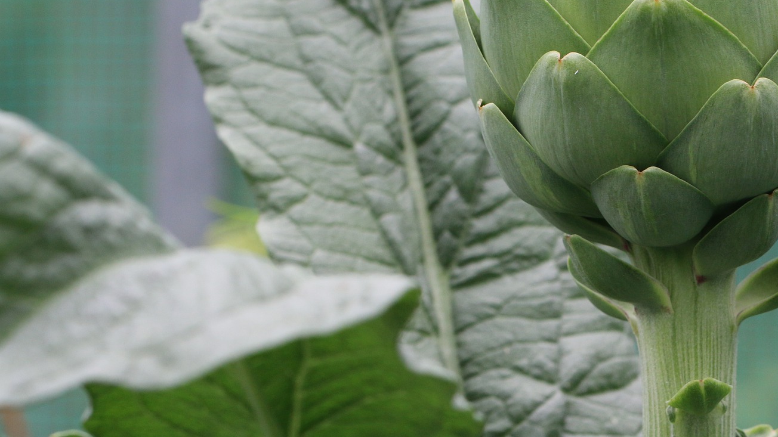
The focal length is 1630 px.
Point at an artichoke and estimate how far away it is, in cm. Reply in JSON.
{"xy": [667, 42], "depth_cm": 34.9}
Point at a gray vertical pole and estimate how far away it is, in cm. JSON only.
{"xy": [174, 7], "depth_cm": 115.7}
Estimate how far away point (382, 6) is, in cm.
50.6
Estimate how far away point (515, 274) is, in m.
0.487
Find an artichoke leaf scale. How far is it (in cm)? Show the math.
Pixel: (669, 58)
Edges: (593, 47), (756, 72)
Size in pixels = sqrt((756 - 593)^2 + (72 - 47)^2) = 165 px
Real size ≈ 3.5 cm
Depth = focal length * real size / size in pixels = 1630 * 3.5 / 165 = 34.6 cm
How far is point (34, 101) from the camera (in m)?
1.496
